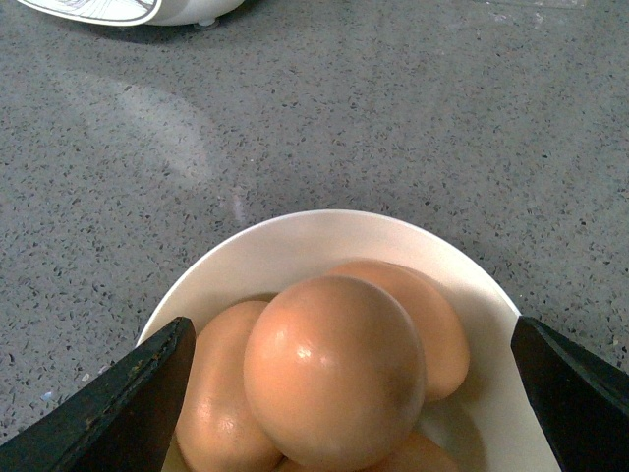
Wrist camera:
**Question:** For this image, determine the depth of the white bowl located at (x=486, y=425). Answer in meters.
**Answer:** 0.12m

**Question:** Do you need to move left to be aligned with the white bowl located at (x=486, y=425)?
**Answer:** No

**Question:** Based on the wrist camera, what up or down move of the end effector aligns it with the white bowl located at (x=486, y=425) in meters?
**Answer:** Down: 0.04m

**Question:** How far back from the lens is the egg located at (x=335, y=374) in meters?
**Answer:** 0.08m

